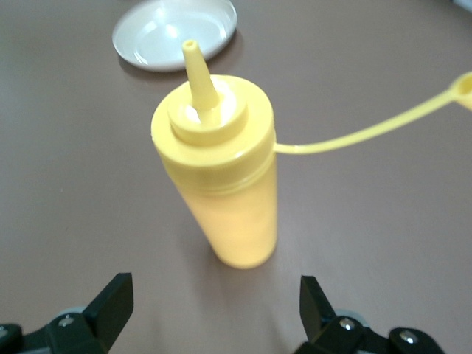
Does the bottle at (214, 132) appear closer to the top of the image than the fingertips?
Yes.

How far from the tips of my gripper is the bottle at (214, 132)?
The bottle at (214, 132) is 90 millimetres away.

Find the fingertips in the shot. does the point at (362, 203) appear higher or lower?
The point at (362, 203) is higher in the shot.

